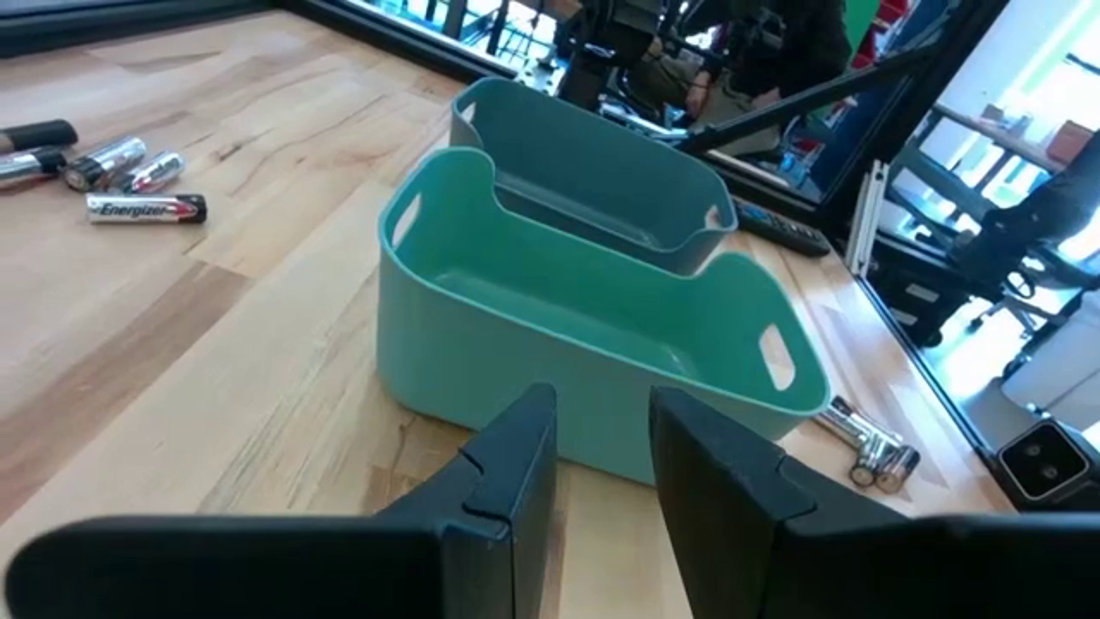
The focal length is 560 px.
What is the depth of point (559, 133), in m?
0.48
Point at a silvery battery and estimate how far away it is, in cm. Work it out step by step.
Position in the image: (146, 179)
Opposite edges: (122, 191), (182, 159)
Apparent size = √((182 - 122)² + (191 - 159)²) = 68 px
Actual size ≈ 3.7 cm
Depth = focal length × actual size / apparent size = 560 × 3.7 / 68 = 30.5 cm
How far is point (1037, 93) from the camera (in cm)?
266.8
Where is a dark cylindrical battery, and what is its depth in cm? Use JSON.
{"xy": [112, 208], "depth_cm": 26.3}
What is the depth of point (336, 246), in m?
0.31
